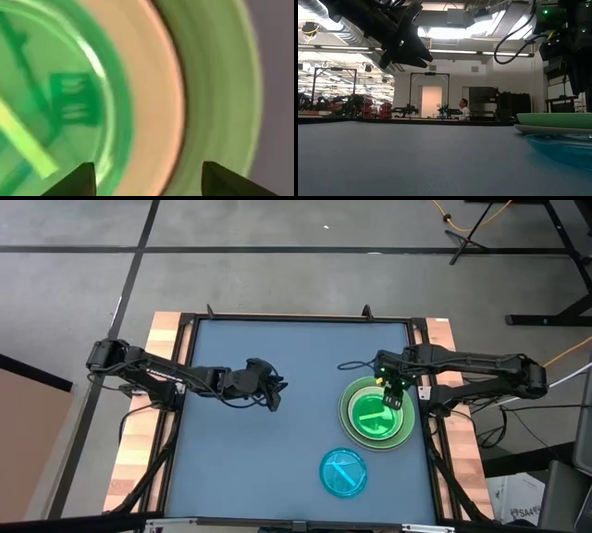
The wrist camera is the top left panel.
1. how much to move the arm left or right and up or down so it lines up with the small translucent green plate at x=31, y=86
left: 63mm and up: 20mm
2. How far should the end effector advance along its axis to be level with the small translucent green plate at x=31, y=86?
76mm
